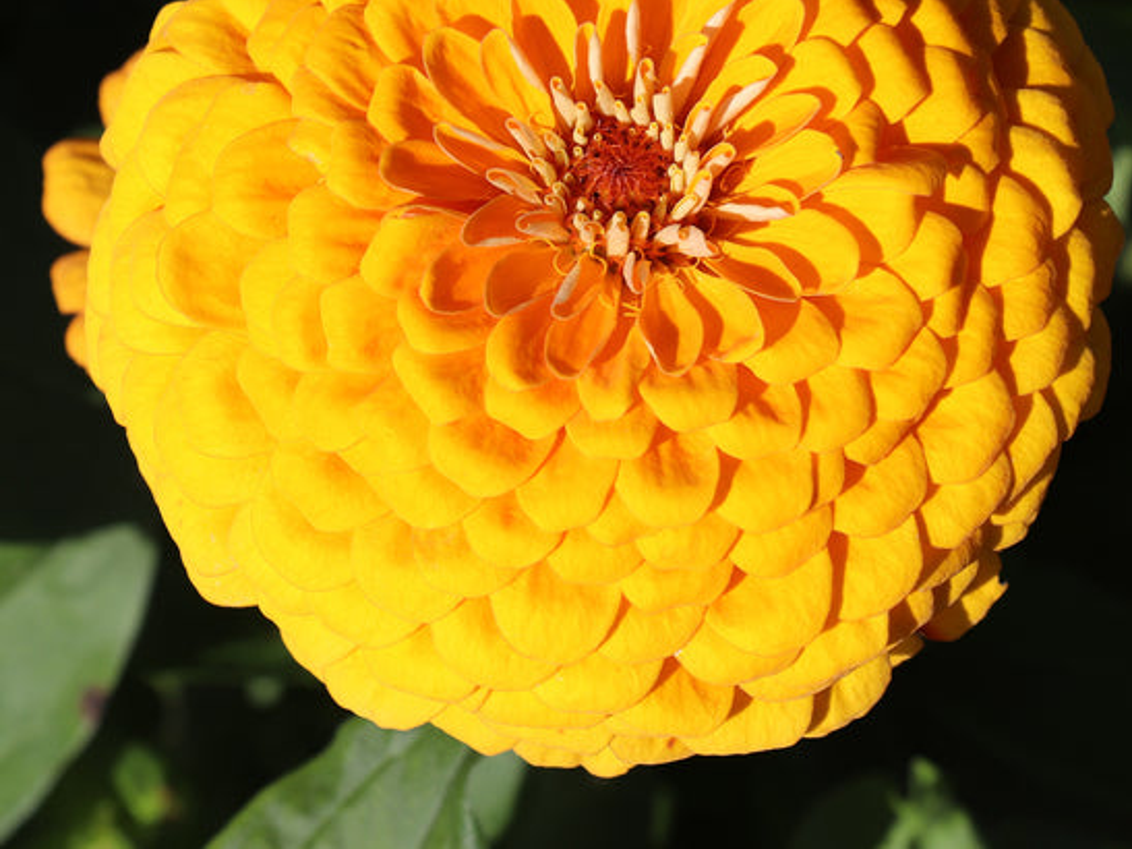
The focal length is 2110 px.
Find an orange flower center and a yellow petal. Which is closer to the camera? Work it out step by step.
Orange flower center: pixel (623, 177), depth ≈ 21.6 cm
Yellow petal: pixel (553, 616), depth ≈ 19.3 cm
Depths: 19.3 < 21.6
Answer: yellow petal
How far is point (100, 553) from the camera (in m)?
0.269
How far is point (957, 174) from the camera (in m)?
0.199
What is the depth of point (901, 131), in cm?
20.2
